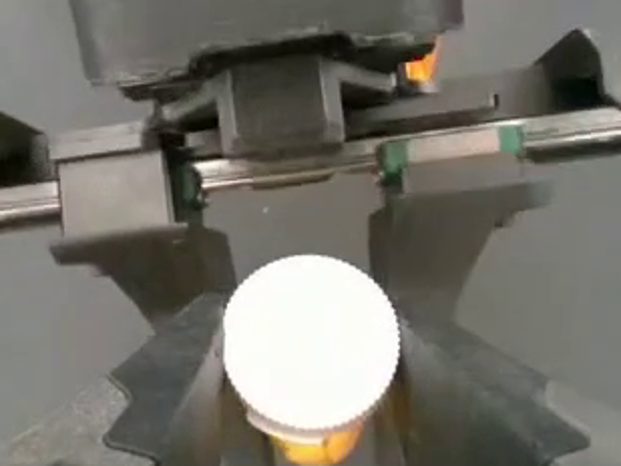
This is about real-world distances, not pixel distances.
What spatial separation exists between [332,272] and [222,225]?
186 mm

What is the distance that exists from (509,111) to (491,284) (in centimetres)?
14.1

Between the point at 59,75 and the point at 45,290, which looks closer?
the point at 45,290

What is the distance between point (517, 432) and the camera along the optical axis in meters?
0.065

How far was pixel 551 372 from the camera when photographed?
0.821 ft

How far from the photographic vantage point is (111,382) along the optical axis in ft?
0.240

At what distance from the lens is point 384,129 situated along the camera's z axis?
0.137m

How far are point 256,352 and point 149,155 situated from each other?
0.051 metres

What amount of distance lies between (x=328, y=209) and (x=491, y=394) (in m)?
0.215

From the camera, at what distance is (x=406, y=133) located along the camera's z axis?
0.135m

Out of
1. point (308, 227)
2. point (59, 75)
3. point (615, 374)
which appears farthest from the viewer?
point (59, 75)

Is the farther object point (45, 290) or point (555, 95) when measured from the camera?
point (45, 290)

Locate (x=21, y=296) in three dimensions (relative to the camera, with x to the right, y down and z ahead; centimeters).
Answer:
(-12.3, 2.7, 26.5)

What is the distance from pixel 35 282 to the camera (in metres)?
0.268

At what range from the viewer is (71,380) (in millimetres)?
247

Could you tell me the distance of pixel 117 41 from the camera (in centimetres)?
9.0

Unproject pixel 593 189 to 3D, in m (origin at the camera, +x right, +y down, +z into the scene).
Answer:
(0.119, -0.019, 0.289)

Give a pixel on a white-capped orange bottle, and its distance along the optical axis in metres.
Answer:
[312, 346], 0.095 metres
